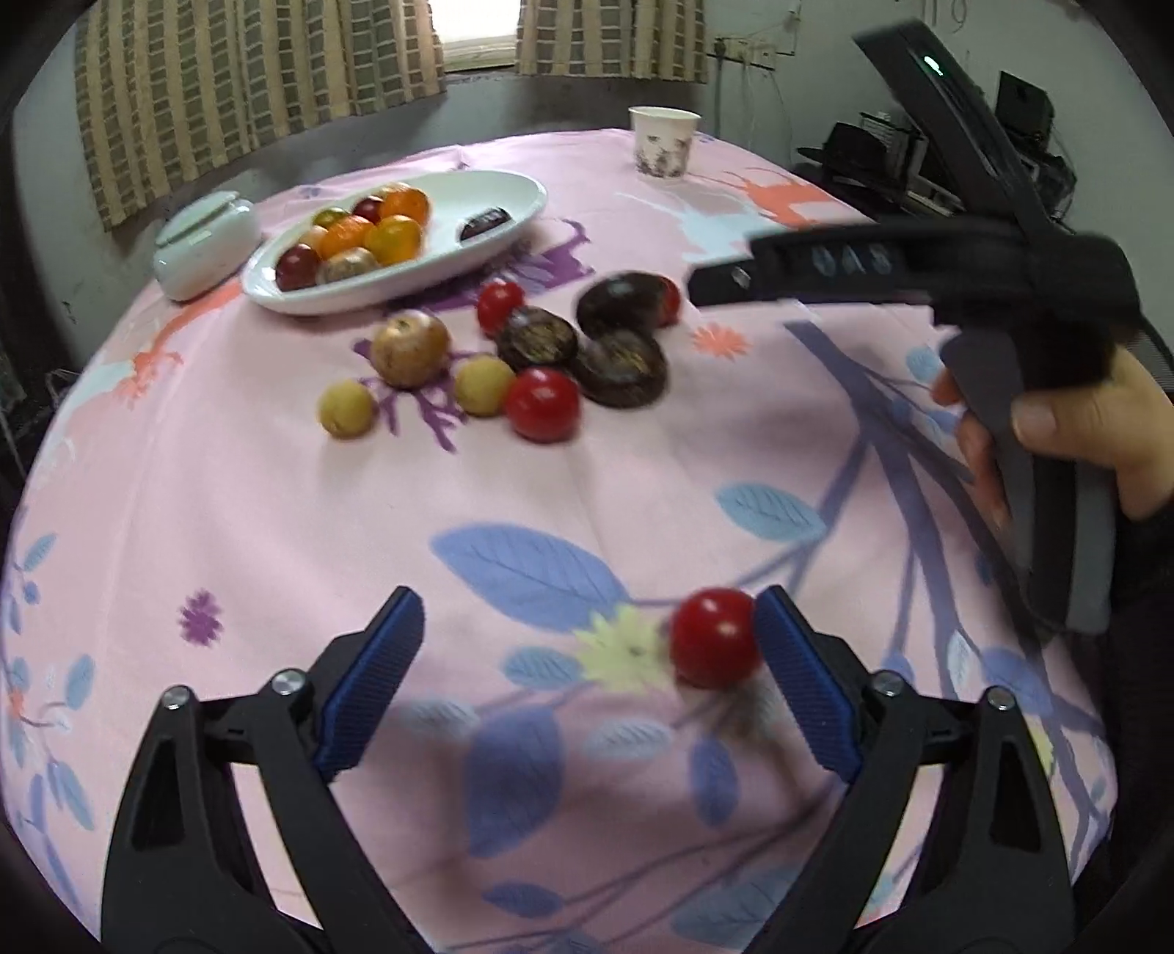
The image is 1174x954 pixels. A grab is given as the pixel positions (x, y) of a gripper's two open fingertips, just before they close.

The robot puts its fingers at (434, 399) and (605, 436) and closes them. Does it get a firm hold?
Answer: Yes

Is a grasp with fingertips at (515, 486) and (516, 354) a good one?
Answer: No

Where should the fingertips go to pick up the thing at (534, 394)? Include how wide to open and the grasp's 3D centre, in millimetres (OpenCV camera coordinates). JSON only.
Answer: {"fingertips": [[439, 404], [600, 419]], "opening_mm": 75, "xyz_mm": [-31, -24, 195]}

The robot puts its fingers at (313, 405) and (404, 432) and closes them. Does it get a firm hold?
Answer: Yes

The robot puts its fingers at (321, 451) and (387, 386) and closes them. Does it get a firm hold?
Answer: No

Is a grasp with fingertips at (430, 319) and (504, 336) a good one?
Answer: No

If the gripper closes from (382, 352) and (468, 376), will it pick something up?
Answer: Yes

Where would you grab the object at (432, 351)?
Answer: [[344, 389], [493, 348]]

